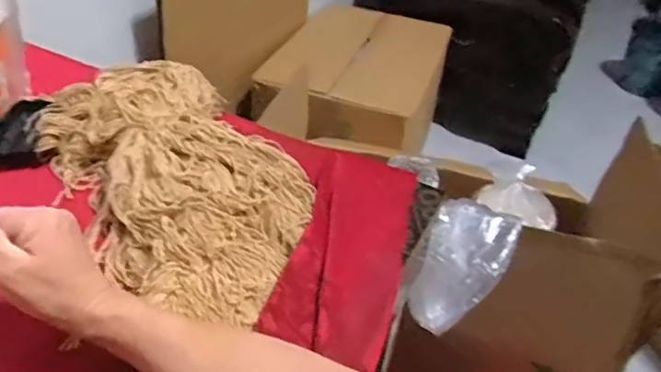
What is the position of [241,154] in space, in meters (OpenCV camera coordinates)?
(-0.092, -0.033, 0.583)

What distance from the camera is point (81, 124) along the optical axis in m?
0.65

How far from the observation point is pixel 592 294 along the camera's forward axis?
2.796ft

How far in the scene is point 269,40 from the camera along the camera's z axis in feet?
5.25

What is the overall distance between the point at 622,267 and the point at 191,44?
1284 millimetres

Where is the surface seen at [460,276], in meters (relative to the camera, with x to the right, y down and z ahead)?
(0.178, 0.124, 0.767)

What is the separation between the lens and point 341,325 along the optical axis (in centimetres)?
48.4

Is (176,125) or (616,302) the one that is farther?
(616,302)

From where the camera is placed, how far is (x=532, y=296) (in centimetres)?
86.4

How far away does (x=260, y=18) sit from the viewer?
61.71 inches

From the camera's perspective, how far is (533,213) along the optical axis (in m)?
1.16

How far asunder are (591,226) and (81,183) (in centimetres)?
111.8

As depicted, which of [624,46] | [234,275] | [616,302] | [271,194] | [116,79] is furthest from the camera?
[624,46]

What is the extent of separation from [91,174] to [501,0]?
1507 millimetres

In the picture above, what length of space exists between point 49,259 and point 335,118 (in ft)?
3.87

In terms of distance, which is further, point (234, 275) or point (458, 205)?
point (458, 205)

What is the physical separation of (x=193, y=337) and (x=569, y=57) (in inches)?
97.33

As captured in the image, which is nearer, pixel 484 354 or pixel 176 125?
pixel 176 125

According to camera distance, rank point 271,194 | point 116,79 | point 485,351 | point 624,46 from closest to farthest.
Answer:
point 271,194, point 116,79, point 485,351, point 624,46

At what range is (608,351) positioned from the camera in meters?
0.89

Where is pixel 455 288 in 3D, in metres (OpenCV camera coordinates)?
(0.170, 0.140, 0.767)

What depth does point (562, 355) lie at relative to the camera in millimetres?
921

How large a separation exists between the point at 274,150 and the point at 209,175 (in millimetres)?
82
